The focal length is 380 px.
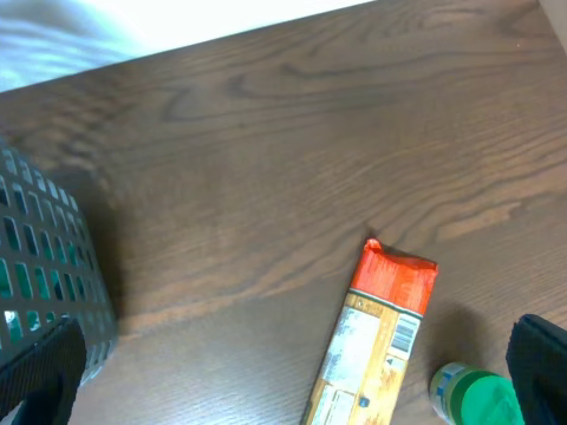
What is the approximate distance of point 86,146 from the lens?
19.50 inches

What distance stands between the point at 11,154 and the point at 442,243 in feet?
1.472

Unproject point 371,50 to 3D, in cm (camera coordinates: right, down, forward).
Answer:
(12.1, -22.2, 51.7)

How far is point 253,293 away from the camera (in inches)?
17.70

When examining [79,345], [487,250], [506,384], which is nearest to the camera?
[79,345]

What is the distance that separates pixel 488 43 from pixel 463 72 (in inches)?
2.43

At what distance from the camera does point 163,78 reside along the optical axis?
1.688 ft

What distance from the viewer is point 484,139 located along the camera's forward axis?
485 millimetres

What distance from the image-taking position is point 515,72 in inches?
19.89

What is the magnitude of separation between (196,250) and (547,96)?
503 mm

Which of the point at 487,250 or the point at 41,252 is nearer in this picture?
the point at 41,252

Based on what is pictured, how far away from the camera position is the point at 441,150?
0.483 metres

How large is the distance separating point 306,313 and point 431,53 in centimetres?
38.5

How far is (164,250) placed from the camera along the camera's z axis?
46.3cm

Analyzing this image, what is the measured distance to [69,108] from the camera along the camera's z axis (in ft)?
1.668

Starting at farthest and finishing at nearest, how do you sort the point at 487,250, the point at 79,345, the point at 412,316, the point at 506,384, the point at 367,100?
the point at 367,100
the point at 487,250
the point at 412,316
the point at 506,384
the point at 79,345

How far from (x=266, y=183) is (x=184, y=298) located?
0.547 ft

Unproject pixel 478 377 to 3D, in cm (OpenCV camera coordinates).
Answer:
(18.4, 15.5, 35.0)

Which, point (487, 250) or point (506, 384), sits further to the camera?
point (487, 250)

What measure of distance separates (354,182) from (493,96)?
226 mm

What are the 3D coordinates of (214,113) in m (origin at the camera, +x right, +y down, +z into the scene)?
(-0.089, -0.128, 0.501)

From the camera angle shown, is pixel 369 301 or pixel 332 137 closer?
pixel 369 301

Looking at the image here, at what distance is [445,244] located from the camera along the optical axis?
0.456 meters
